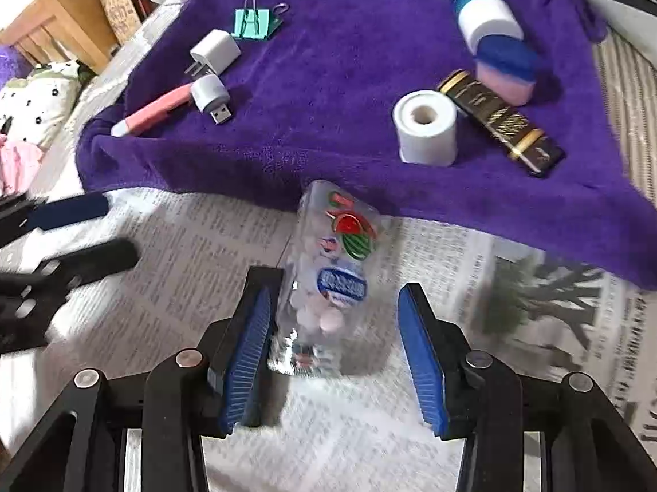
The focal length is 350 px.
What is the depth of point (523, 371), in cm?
12.1
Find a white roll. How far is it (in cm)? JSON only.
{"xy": [423, 116], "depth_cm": 15.8}
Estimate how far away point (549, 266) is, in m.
0.137
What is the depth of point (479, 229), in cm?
15.3
